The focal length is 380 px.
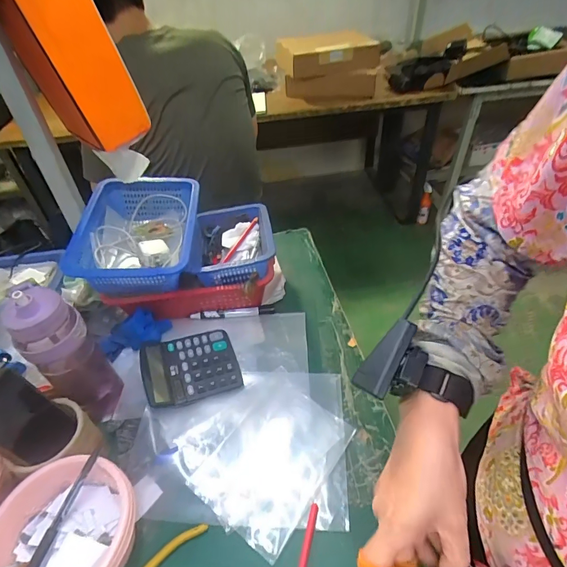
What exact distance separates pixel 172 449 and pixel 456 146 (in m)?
2.583

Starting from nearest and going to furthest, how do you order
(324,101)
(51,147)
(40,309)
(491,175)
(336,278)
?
1. (491,175)
2. (40,309)
3. (51,147)
4. (324,101)
5. (336,278)

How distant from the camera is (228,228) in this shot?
2.654 feet

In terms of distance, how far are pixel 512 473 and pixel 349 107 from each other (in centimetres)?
173.9

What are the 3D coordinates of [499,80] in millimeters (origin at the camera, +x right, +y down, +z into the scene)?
(944, -885, 1673)

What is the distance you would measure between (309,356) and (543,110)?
487 mm

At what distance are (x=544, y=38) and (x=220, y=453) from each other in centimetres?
225.7

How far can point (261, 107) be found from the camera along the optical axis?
2151 mm

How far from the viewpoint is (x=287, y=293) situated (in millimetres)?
775

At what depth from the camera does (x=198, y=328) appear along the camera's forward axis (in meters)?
0.696

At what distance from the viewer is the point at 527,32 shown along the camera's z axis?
6.050 ft

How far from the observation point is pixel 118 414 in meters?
0.579

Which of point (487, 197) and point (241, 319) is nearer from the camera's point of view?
point (487, 197)

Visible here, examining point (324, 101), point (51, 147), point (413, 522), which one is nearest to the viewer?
point (413, 522)

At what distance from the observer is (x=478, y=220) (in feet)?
1.099

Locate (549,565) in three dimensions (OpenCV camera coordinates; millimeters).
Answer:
(195, 206, 280)

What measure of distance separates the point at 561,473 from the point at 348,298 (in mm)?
1739

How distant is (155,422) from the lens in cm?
56.2

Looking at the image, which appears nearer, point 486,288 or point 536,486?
point 536,486

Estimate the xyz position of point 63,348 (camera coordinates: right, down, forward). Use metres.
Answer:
(-0.285, 0.084, 0.497)

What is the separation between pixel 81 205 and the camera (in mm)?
683

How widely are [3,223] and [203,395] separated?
7.173ft

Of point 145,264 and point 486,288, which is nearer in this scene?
point 486,288
